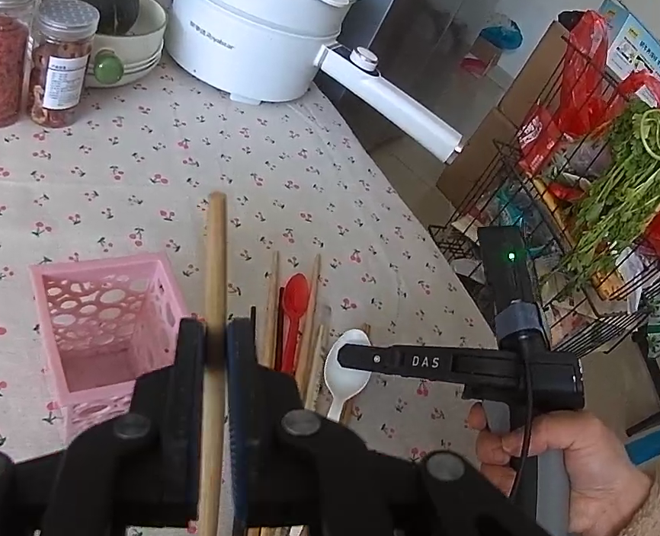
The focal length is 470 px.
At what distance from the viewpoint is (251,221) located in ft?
1.46

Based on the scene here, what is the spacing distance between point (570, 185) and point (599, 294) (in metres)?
0.14

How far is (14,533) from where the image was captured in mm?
56

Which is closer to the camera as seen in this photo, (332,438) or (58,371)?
(332,438)

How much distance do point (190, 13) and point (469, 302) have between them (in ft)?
1.54

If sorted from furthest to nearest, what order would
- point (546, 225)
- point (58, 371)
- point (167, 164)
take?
point (546, 225), point (167, 164), point (58, 371)

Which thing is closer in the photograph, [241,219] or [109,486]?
[109,486]

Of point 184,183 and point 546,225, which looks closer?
point 184,183

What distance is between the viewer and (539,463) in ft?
0.81

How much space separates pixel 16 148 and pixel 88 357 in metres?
0.22

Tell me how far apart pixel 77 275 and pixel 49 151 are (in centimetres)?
22.5

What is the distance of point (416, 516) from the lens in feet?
0.24

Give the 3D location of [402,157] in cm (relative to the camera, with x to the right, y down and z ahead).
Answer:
(21.7, -31.1, 133.1)

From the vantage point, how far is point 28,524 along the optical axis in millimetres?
61

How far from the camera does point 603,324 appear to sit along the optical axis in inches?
24.68

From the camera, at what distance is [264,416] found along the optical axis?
0.282 feet

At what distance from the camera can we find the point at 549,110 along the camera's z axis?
0.57 m

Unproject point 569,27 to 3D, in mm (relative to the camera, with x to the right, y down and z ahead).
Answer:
(673, -584, 1001)

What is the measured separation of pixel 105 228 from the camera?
35.3 cm

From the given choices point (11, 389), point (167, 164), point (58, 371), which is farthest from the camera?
point (167, 164)

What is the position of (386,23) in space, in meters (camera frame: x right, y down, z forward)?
(0.108, -0.381, 0.674)

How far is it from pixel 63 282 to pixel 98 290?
0.02 metres

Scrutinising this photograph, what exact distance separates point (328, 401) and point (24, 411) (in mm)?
224
